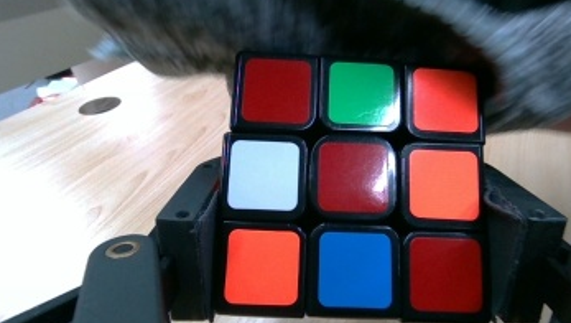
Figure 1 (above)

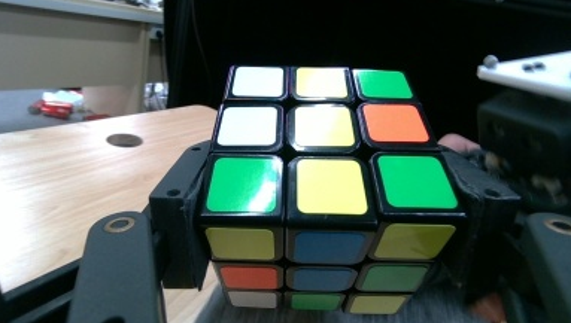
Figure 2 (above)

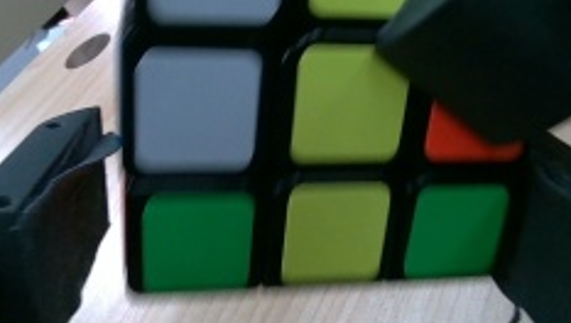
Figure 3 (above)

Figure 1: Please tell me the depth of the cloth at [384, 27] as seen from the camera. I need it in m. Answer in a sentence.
That's 0.10 m.
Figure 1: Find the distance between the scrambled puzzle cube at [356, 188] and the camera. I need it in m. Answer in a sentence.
The scrambled puzzle cube at [356, 188] sits about 0.08 m away.
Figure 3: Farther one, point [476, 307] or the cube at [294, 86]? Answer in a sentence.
Point [476, 307] is further away.
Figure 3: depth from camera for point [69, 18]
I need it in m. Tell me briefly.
Close to 2.20 m.
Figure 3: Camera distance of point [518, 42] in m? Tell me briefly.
Somewhere near 0.06 m.
